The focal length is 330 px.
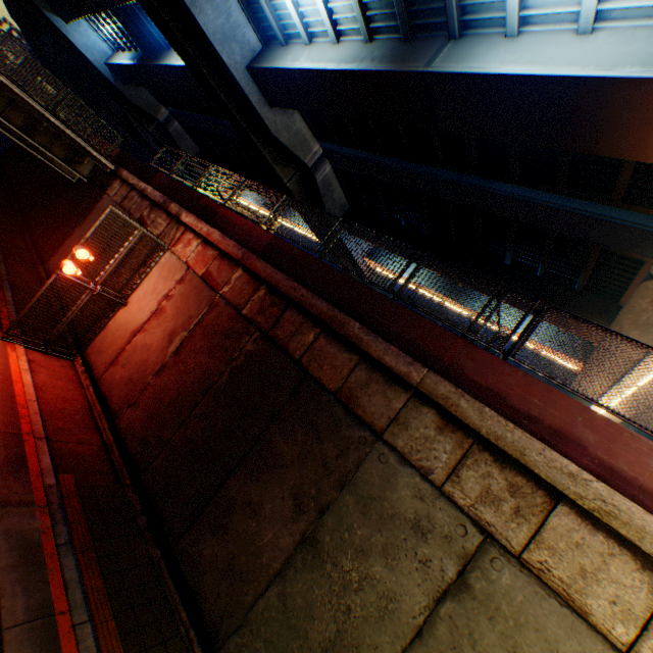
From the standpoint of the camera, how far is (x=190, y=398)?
8.16 m

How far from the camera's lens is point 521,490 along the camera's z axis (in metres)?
4.58

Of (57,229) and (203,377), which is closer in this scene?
(203,377)

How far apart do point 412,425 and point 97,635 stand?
5753 millimetres

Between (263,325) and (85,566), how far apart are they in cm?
544

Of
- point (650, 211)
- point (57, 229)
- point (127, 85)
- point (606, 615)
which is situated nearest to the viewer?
point (606, 615)

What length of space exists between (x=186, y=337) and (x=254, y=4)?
15403 millimetres

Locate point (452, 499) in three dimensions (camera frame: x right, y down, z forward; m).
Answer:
(1.89, 2.60, 4.91)

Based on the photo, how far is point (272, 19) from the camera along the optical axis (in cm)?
1400

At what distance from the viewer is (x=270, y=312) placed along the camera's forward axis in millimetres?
8055

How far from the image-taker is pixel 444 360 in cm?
595

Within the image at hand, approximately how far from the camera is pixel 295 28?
14.0m

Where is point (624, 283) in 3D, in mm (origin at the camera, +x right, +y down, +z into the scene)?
(12918, -1877, 14133)

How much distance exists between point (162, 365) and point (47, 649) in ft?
19.1

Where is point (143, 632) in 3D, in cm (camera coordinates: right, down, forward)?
(-300, 500, 534)

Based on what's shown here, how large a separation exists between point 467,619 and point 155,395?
320 inches

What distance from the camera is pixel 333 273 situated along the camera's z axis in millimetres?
7930

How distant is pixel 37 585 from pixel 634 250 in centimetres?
1898

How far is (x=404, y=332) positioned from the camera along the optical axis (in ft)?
21.4

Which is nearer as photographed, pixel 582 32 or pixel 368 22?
pixel 582 32

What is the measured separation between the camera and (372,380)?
20.3 feet

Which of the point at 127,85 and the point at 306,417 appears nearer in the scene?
the point at 306,417

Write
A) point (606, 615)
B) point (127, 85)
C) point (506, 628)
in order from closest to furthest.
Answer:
point (606, 615), point (506, 628), point (127, 85)
